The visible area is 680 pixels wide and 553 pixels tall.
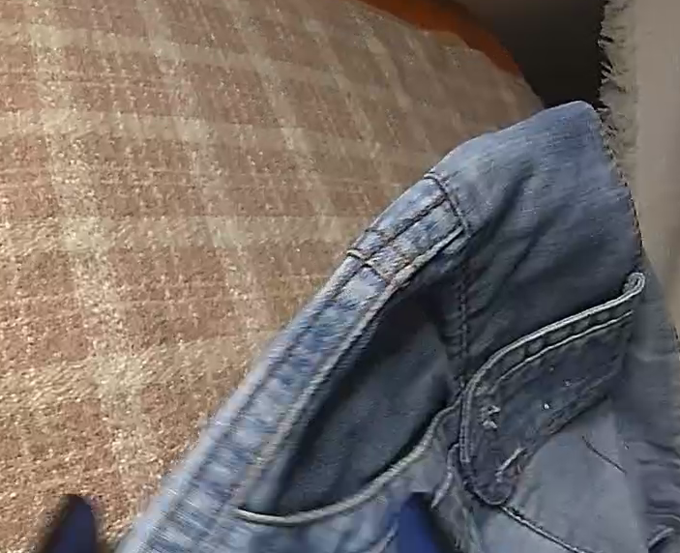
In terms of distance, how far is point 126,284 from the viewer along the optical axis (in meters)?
0.119

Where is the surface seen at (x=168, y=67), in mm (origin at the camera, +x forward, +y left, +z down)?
(159, 47, -61)

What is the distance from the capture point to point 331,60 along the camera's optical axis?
0.220 meters

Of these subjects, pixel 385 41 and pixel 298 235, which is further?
pixel 385 41

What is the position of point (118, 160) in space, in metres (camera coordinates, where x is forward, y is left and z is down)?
(0.133, 0.051, -0.029)

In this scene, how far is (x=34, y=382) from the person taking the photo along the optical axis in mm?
97

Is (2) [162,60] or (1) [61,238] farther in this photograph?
(2) [162,60]

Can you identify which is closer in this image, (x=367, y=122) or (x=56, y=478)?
(x=56, y=478)

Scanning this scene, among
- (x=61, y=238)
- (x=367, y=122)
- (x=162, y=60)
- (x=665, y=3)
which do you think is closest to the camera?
(x=61, y=238)

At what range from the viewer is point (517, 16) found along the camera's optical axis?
1.788 feet

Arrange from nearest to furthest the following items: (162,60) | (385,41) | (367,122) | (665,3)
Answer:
(162,60) < (367,122) < (385,41) < (665,3)

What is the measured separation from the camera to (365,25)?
257mm

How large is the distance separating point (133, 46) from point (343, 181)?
76 mm

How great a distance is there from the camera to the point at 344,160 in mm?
193

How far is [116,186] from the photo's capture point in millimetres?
129

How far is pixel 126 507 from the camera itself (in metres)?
0.098

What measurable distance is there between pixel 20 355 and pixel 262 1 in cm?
16.8

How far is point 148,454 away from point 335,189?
10.4cm

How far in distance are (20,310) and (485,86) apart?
0.294m

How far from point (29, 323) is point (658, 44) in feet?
1.608

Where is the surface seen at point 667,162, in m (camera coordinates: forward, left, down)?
(0.429, -0.269, -0.098)

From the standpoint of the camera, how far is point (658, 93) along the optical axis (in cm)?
42.1

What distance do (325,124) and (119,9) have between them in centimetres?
7.7
